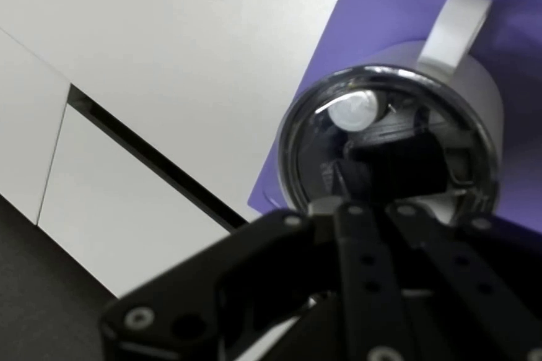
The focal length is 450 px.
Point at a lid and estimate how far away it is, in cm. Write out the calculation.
Pixel: (386, 142)
Edge pixels: (279, 133), (493, 150)
Apparent span = √((493 - 279)² + (150 - 133)²) = 215 px
Actual span ≈ 7.9 cm
Distance = focal length × actual span / apparent span = 450 × 7.9 / 215 = 16.5 cm
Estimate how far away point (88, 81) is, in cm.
37.5
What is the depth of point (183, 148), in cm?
35.0
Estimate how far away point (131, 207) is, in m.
0.40
